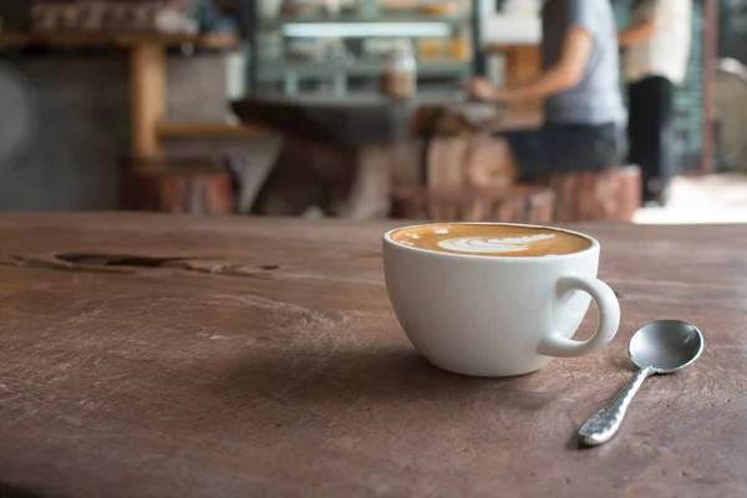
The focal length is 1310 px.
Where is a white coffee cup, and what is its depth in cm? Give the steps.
Pixel: (498, 305)
Edges: (389, 295), (618, 315)
Size in pixels = √((618 - 389)² + (315 - 295)²) = 230 px
Actual size ≈ 10.0 cm
Distance = focal length · actual size / size in pixels = 1310 · 10.0 / 230 = 57.0 cm
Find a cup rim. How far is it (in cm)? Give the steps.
Pixel: (492, 257)
Edges: (382, 237), (599, 247)
Size in pixels = √((599 - 382)² + (247 - 237)²) = 217 px
Actual size ≈ 10.1 cm
Distance = focal length · actual size / size in pixels = 1310 · 10.1 / 217 = 61.0 cm
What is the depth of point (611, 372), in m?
0.59
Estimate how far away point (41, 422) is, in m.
0.53
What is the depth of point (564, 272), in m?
0.56
